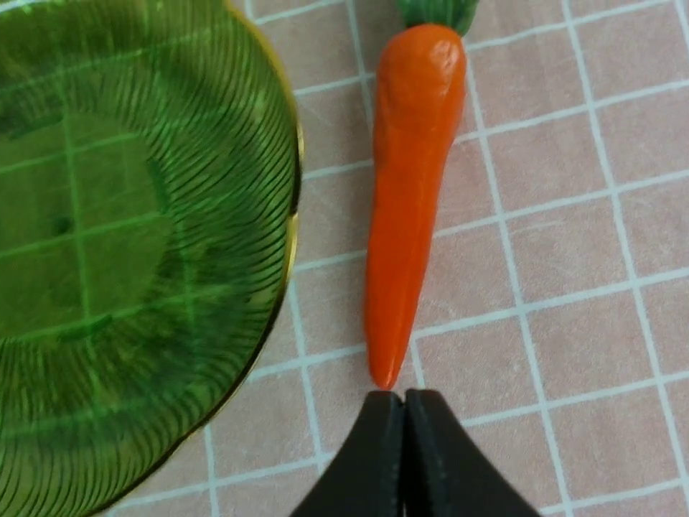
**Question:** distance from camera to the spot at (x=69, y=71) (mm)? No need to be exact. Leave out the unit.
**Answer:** 252

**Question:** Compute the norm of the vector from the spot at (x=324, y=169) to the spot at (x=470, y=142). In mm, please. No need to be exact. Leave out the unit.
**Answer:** 53

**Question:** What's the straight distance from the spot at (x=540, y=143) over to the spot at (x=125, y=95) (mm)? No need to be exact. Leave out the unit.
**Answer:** 151

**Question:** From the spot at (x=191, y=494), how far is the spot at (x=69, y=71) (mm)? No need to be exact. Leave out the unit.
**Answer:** 163

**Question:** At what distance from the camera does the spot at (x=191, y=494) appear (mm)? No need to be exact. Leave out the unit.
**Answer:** 240

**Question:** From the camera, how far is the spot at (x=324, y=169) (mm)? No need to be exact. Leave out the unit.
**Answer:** 235

